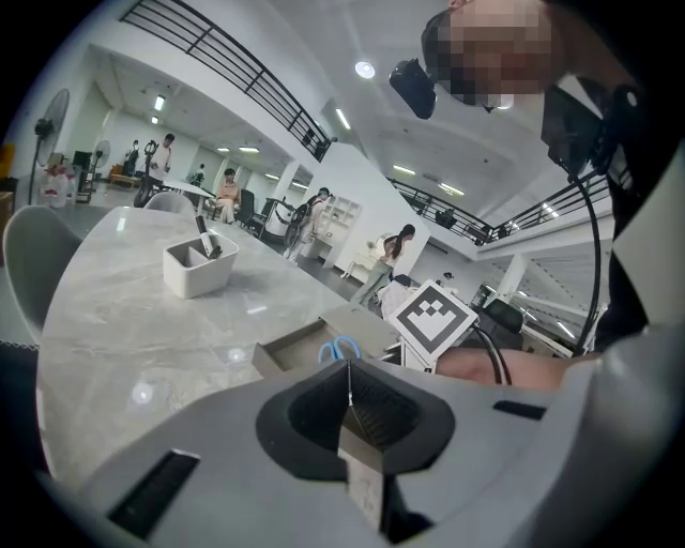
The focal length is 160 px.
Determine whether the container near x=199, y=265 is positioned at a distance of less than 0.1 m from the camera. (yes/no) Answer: No.
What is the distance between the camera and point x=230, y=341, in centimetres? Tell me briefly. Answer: The distance from the camera to point x=230, y=341 is 19.4 cm.
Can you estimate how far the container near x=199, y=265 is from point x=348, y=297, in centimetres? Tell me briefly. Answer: The direct distance between point x=348, y=297 and the container near x=199, y=265 works out to 263.6 cm.
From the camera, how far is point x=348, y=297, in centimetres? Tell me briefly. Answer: Along the camera's viewing axis, point x=348, y=297 is 279.4 cm out.
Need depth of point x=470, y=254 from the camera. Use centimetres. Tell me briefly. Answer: Point x=470, y=254 has a depth from the camera of 398.1 cm.
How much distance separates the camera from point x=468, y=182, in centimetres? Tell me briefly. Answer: The range from the camera to point x=468, y=182 is 449.5 cm.
